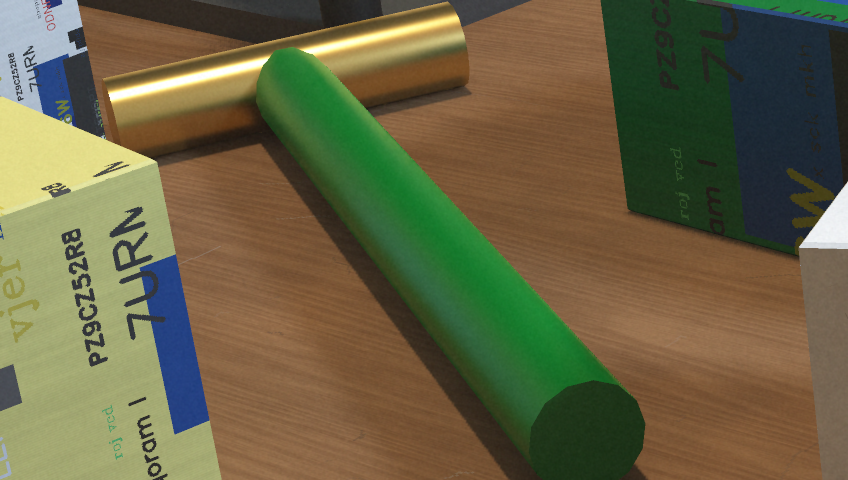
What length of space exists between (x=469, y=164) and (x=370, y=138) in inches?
2.10

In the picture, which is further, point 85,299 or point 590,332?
point 590,332

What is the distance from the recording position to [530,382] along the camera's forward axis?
495mm

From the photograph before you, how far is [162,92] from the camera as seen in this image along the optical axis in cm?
73.1

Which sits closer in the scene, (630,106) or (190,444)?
(190,444)

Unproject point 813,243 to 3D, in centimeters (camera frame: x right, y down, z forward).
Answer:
(6.9, 0.1, 43.0)

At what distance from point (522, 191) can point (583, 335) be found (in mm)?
104

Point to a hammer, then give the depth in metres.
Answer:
[399, 215], 0.595 metres

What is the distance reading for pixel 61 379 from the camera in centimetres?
49.4

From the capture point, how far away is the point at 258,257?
65.1 cm

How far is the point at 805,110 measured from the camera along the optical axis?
57.4cm

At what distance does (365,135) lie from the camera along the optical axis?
0.652 meters

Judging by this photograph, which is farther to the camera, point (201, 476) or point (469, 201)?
point (469, 201)

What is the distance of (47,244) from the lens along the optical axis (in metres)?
0.485

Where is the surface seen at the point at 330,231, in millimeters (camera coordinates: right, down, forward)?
(-25, -2, 661)

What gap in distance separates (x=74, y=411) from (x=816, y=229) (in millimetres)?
159

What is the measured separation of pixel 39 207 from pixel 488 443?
0.112 metres

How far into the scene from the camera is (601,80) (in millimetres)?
748
